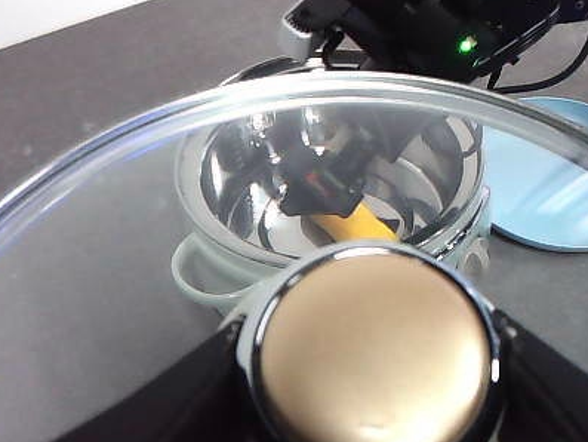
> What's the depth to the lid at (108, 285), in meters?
roughly 0.596 meters
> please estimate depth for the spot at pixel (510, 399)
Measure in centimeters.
roughly 10.7 centimeters
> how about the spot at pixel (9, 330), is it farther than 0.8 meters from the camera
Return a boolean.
false
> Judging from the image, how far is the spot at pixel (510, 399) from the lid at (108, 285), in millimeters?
roughly 525 millimeters
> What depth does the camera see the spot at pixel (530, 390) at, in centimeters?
roughly 9.7 centimeters
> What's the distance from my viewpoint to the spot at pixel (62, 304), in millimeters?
roughly 594 millimeters
